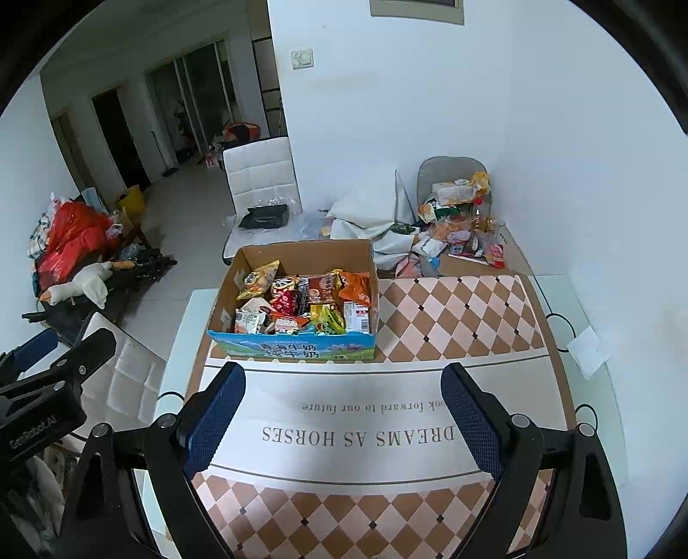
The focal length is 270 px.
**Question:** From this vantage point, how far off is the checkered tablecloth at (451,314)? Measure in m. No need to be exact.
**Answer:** 0.60 m.

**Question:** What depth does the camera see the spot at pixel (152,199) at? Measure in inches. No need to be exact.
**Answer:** 117 in.

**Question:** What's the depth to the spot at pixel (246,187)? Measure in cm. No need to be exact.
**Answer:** 138 cm.

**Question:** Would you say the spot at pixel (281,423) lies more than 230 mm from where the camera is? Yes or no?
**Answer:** Yes.

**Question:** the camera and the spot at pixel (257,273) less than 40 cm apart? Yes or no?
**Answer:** No.

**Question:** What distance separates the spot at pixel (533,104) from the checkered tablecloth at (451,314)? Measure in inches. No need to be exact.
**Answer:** 35 in.

